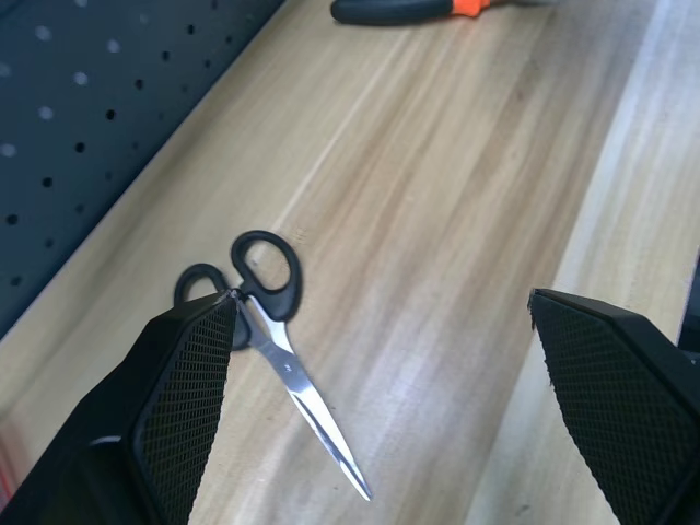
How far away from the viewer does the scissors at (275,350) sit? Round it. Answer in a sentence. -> Measured from the camera, the scissors at (275,350) is 20 cm away.
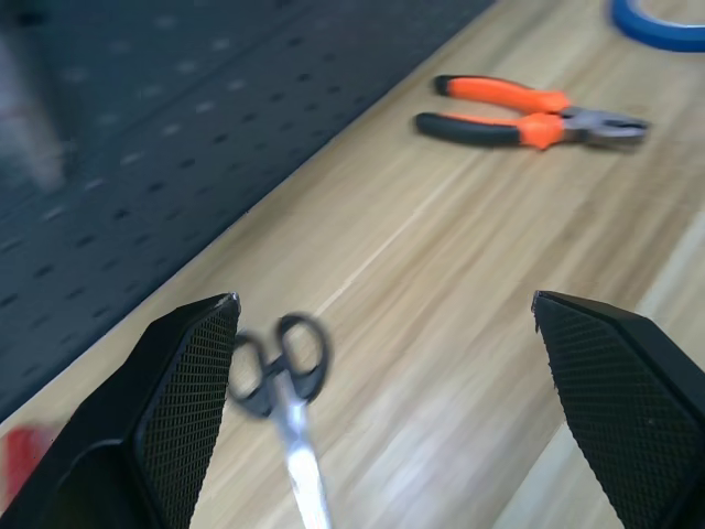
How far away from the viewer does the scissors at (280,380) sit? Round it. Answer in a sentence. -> Measured from the camera, the scissors at (280,380) is 24 cm away.
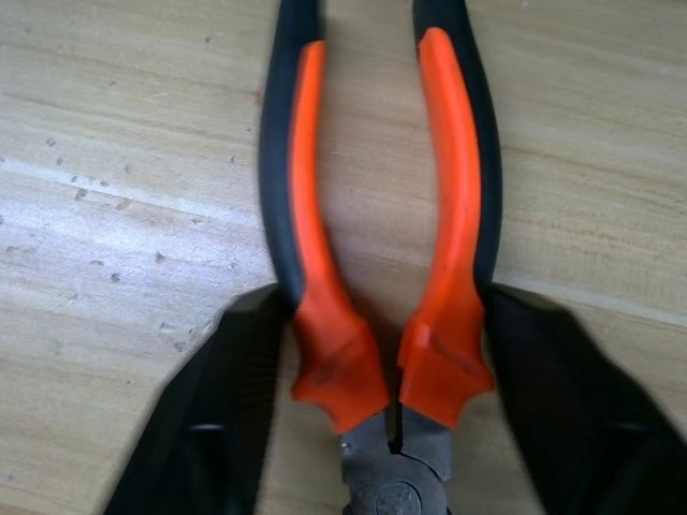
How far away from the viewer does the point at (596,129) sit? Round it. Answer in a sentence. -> Measured from the camera, the point at (596,129) is 12 cm away.
